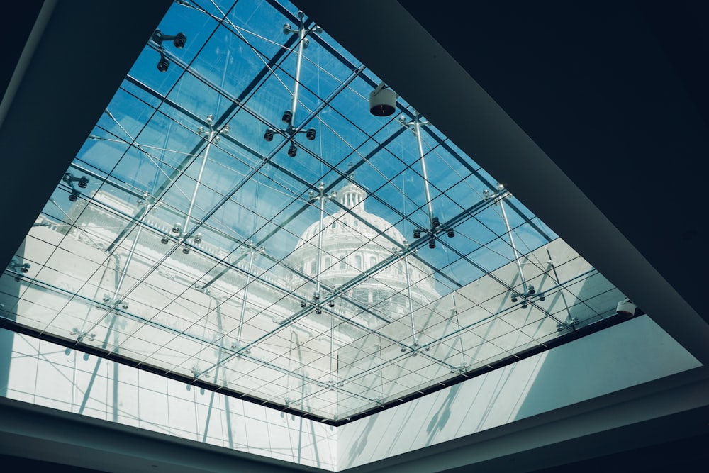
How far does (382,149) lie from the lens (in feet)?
45.4

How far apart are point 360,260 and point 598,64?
11.6m

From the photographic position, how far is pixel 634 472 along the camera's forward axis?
67.2ft

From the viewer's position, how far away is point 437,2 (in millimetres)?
5973

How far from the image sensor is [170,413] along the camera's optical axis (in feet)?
69.6

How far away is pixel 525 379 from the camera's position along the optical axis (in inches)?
810

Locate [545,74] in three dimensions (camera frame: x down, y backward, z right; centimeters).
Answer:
(-220, -682, 260)

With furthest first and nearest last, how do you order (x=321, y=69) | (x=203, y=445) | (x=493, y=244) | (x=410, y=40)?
(x=203, y=445), (x=493, y=244), (x=321, y=69), (x=410, y=40)

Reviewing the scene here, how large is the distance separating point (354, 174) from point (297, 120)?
8.12ft

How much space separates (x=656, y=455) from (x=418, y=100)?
1934 centimetres

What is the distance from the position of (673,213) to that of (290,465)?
837 inches

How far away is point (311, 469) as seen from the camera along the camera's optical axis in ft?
83.1

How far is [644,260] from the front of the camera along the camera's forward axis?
11.8 meters

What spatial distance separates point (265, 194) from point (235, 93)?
11.8 ft

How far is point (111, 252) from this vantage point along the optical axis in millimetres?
16703

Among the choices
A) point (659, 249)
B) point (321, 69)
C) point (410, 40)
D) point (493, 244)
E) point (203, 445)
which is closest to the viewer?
point (410, 40)

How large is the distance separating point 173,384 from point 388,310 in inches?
404

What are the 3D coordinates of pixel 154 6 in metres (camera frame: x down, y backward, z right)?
(-3.25, -7.10, -2.83)

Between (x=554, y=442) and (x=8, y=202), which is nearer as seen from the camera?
(x=8, y=202)

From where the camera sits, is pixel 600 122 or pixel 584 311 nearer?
pixel 600 122

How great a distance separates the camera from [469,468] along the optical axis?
22.6 m

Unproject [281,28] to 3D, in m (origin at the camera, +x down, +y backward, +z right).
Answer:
(-4.64, -11.22, -1.64)
